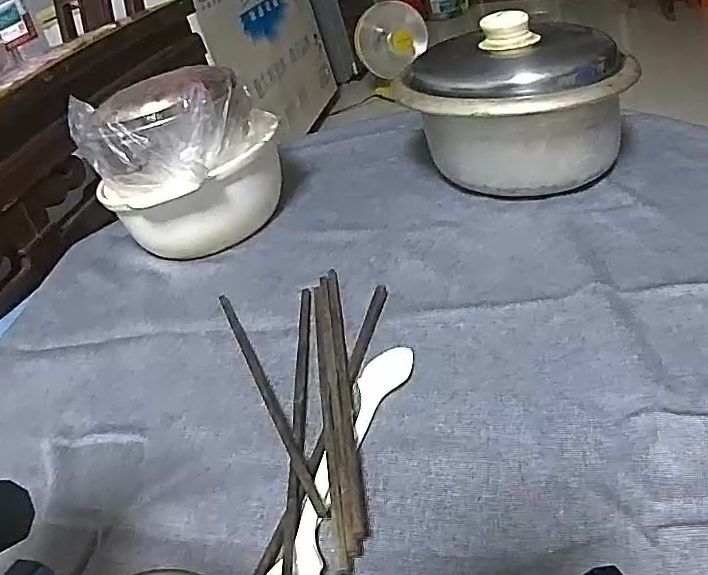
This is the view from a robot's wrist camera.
Which is further into the scene, the surface at (159, 281) or the surface at (3, 447)? The surface at (159, 281) is farther.
Could you estimate how far the surface at (564, 224) is from the camera? The camera is 46.6 cm from the surface at (564, 224).
Next, the distance between the surface at (3, 447) and the surface at (159, 281). My estimate is 20.6 cm.
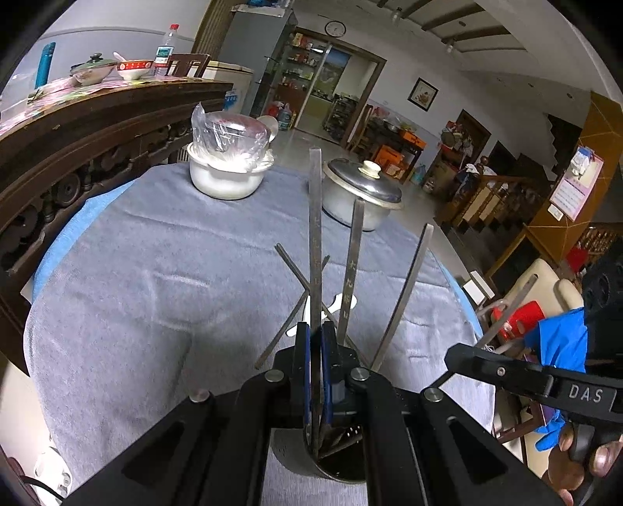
Which is further into the scene, the surface at (412, 194) or the surface at (460, 308)? The surface at (412, 194) is farther.
Could you estimate how far the surface at (391, 157) is from the camera? The camera is 385.1 cm from the surface at (391, 157).
Next, the distance between the surface at (453, 157) and the surface at (417, 165). My estimate is 91.7 cm.
